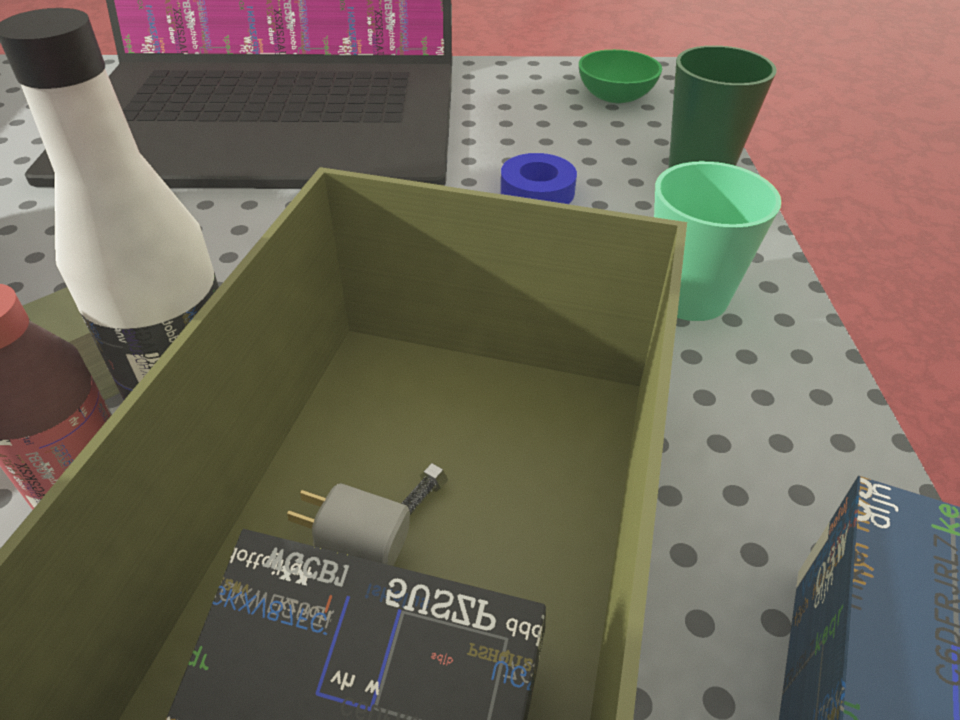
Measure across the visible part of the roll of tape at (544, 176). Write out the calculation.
Actual size: about 6.2 cm
Edges: (501, 170), (575, 181)
Size in pixels = sqrt((575 - 501)^2 + (181 - 170)^2) = 75 px
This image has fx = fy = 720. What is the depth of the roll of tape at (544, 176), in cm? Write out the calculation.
Depth = focal length * actual size / size in pixels = 720 * 6.2 / 75 = 59.5 cm
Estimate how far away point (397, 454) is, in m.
0.406
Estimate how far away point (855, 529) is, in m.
0.284
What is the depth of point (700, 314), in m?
0.488
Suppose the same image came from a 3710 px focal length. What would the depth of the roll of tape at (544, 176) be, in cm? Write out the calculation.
Depth = focal length * actual size / size in pixels = 3710 * 6.2 / 75 = 306.7 cm
